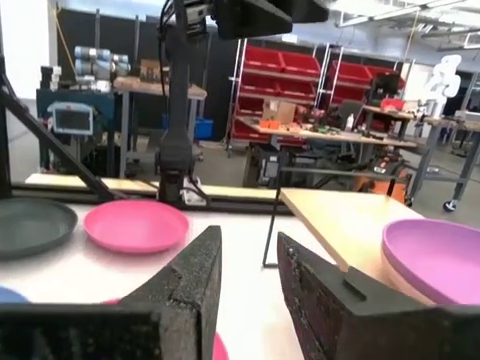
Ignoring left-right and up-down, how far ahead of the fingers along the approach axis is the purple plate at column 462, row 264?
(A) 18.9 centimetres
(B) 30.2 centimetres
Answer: A
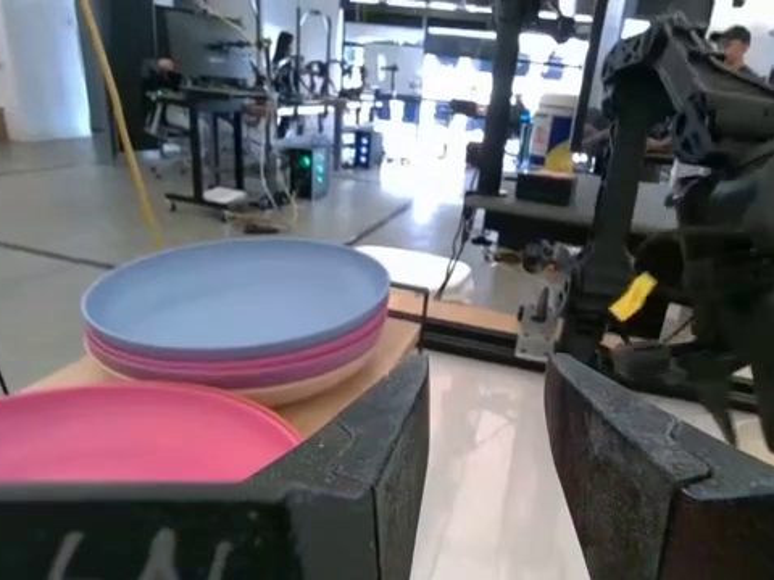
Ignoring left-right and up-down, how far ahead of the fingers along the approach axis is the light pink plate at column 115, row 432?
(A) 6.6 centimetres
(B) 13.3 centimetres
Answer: B
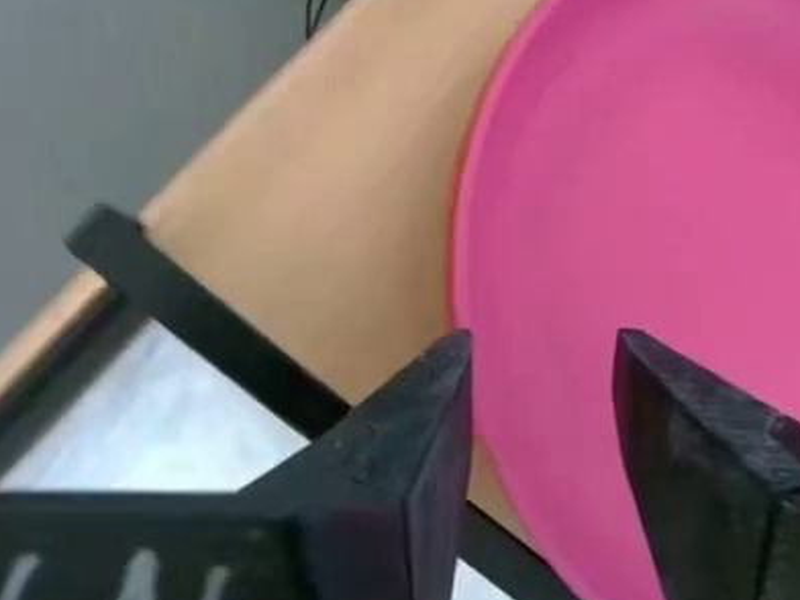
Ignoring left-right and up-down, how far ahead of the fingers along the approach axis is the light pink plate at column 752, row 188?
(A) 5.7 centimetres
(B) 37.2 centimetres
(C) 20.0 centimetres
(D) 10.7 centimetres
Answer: D
